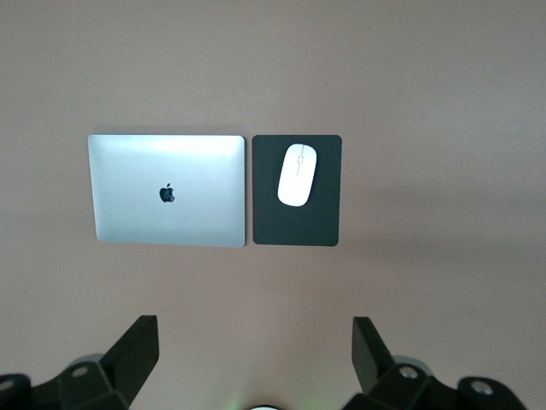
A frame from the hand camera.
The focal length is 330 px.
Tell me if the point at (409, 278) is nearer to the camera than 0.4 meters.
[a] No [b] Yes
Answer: [a] No
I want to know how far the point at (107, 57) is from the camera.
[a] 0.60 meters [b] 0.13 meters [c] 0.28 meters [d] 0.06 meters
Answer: [a] 0.60 meters
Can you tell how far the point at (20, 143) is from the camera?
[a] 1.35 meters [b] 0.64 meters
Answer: [b] 0.64 meters
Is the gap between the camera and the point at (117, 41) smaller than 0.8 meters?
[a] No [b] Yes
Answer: [b] Yes
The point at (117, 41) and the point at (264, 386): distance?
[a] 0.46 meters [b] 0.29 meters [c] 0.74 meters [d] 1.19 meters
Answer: [c] 0.74 meters
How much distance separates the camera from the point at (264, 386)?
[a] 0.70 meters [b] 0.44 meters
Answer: [a] 0.70 meters
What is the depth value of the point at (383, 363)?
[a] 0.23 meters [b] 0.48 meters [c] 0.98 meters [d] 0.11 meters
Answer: [d] 0.11 meters
